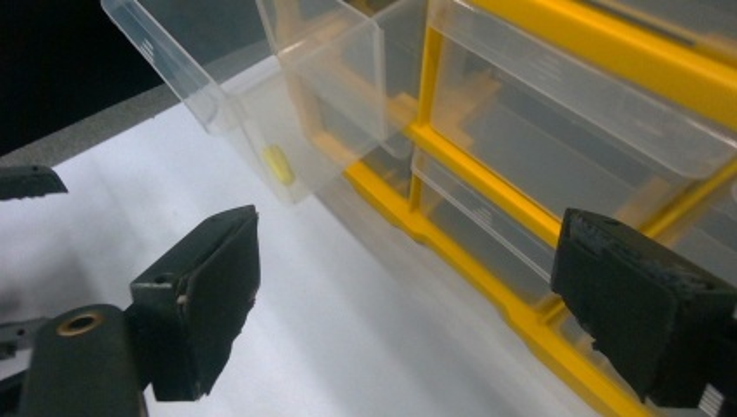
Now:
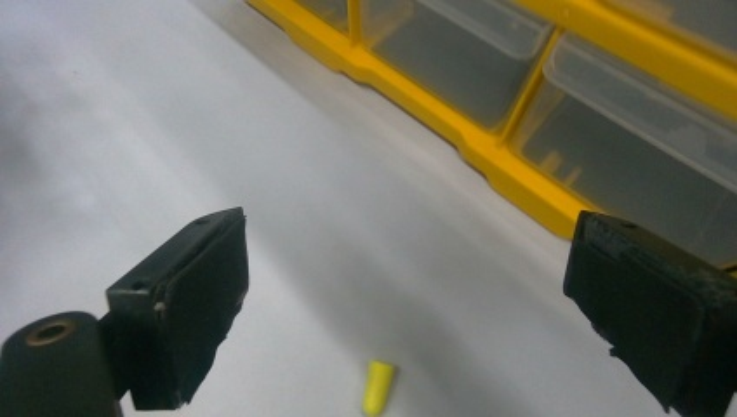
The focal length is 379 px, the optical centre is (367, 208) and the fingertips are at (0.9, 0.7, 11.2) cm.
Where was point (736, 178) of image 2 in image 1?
out of view
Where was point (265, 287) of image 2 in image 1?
out of view
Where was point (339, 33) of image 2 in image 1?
[400, 197]
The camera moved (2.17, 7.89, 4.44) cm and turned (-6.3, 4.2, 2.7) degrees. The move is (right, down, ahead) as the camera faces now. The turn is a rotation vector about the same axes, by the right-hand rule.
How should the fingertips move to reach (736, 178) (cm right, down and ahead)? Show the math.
In image 1: out of view, so can't triangulate
Depth by eye ≈ 13.0 cm
Right of the camera = (x − centre x) × depth / focal length = (736 − 367) × 13.0 / 379 = 12.7 cm
Down from the camera = (y − centre y) × depth / focal length = (178 − 208) × 13.0 / 379 = -1.0 cm
From the fingertips = (right, down, depth) − fingertips = (12.7, -1.0, 13.0) − (0.9, 0.7, 11.2) = (11.8, -1.7, 1.8) cm
Would closing now pinch that exact spot? no
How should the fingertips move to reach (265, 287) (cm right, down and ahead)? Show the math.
In image 1: out of view, so can't triangulate
Depth by eye ≈ 21.0 cm
Right of the camera = (x − centre x) × depth / focal length = (265 − 367) × 21.0 / 379 = -5.7 cm
Down from the camera = (y − centre y) × depth / focal length = (287 − 208) × 21.0 / 379 = 4.4 cm
From the fingertips = (right, down, depth) − fingertips = (-5.7, 4.4, 21.0) − (0.9, 0.7, 11.2) = (-6.6, 3.7, 9.8) cm
Would closing now pinch that exact spot? no
